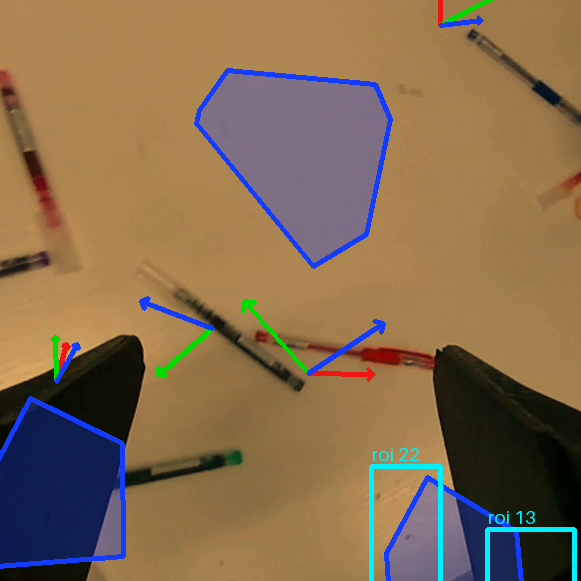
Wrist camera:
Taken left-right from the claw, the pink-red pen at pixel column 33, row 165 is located 17.5 cm left.
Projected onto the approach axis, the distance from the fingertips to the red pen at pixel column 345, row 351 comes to 14.1 cm.
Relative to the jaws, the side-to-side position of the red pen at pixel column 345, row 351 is 3.4 cm right.
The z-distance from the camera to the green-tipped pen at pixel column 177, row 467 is 34.7 cm.
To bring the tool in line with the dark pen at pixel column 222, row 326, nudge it left.
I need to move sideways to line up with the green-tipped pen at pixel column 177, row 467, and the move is 7.8 cm left.
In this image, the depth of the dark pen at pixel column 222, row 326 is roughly 37.3 cm.
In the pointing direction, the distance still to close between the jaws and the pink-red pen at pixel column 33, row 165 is 20.3 cm.
